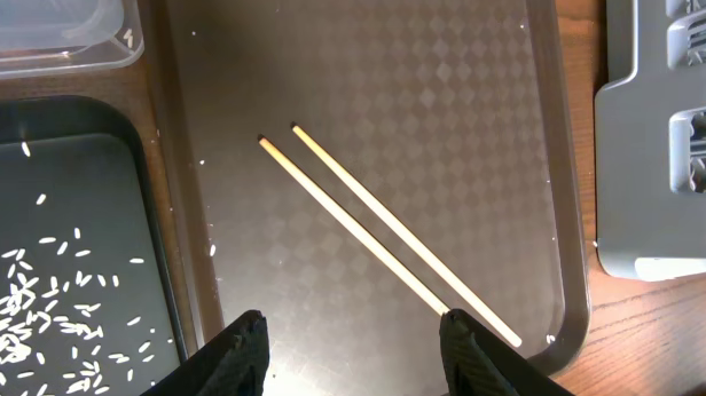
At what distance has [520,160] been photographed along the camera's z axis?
300 mm

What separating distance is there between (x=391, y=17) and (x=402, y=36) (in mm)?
15

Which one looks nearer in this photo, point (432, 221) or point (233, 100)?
point (233, 100)

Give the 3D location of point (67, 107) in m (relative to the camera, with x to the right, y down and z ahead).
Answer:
(-0.147, -0.047, 0.189)

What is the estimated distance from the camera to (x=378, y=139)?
0.25 meters

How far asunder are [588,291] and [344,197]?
0.22m

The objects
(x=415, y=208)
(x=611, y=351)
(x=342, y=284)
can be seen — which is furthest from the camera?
(x=611, y=351)

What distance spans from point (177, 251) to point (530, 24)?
0.32 meters

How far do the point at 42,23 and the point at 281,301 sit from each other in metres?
0.19

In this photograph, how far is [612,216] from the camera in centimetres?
32.0

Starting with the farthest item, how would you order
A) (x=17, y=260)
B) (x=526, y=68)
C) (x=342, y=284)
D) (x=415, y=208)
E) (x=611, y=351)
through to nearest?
1. (x=611, y=351)
2. (x=526, y=68)
3. (x=415, y=208)
4. (x=342, y=284)
5. (x=17, y=260)

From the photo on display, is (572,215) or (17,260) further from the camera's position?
(572,215)

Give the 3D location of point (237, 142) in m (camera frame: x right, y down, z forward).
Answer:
(-0.068, -0.033, 0.220)

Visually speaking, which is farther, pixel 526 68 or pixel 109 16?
pixel 526 68

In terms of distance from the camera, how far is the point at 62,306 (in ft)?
0.62

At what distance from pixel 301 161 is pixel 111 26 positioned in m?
0.12

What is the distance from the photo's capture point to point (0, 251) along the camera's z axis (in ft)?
0.59

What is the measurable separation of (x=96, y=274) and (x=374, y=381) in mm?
182

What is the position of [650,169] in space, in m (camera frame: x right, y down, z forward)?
(0.236, -0.022, 0.294)

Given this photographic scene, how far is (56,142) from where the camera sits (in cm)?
18.7

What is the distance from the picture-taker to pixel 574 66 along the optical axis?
327 millimetres

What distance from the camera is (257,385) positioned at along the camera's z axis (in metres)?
0.09

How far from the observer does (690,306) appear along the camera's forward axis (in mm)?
385
